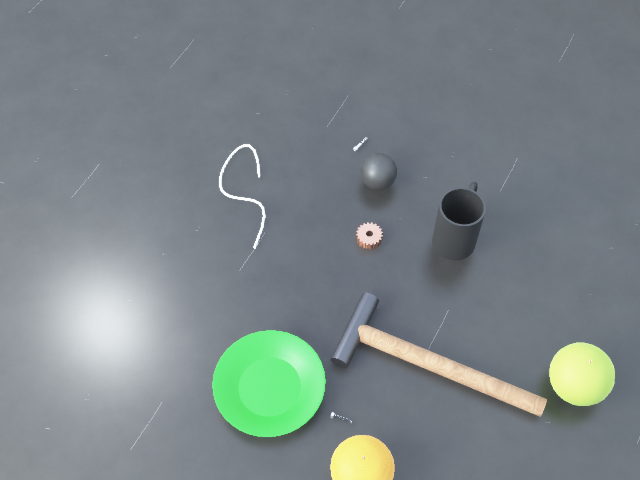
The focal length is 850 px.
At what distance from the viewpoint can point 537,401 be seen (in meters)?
1.13

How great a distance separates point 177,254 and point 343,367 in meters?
0.31

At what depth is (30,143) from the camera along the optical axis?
1.38m

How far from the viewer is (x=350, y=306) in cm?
122.9

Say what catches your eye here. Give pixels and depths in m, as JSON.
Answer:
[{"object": "plate", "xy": [268, 383], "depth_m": 1.165}, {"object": "hammer", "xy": [425, 359], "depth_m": 1.160}]

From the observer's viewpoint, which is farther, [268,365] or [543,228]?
[543,228]

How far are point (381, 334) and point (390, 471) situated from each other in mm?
201

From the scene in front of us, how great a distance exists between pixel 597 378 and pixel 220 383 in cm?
49.4

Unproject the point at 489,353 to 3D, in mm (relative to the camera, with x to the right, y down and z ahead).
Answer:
(237, 158, 1189)

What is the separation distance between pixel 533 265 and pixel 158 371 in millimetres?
564

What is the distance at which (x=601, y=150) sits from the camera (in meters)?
1.37

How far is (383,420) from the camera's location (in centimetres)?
114.1

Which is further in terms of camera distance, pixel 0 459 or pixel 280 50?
pixel 280 50

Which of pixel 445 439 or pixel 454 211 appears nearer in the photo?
pixel 445 439

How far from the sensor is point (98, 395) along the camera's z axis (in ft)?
3.81

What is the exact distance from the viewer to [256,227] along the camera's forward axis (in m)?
1.30

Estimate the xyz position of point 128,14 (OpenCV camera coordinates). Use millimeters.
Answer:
(-344, -405, 1531)

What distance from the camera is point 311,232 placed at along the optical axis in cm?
129.3
